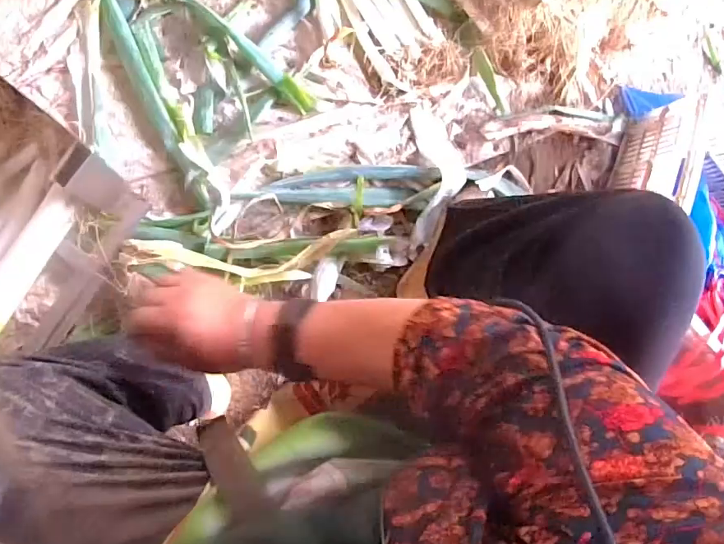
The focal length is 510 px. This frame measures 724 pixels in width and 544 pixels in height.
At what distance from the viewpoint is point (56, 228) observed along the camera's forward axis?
438 mm

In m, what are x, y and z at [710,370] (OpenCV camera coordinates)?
(0.547, 0.131, 0.638)

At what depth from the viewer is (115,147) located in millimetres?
671

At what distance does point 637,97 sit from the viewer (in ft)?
2.909

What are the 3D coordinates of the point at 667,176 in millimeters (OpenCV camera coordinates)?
(495, -166, 703)

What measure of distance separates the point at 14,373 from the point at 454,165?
0.651m

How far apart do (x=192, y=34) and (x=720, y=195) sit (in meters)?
1.009

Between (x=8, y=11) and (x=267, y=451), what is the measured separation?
0.835 metres

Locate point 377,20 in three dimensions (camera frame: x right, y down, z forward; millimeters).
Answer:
(33, -405, 744)

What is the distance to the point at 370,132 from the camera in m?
0.755

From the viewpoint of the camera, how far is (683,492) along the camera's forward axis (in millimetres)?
149

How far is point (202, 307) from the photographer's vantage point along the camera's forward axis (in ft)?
1.313

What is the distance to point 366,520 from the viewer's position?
0.250m

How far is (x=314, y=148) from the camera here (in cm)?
73.6

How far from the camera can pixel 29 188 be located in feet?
1.373
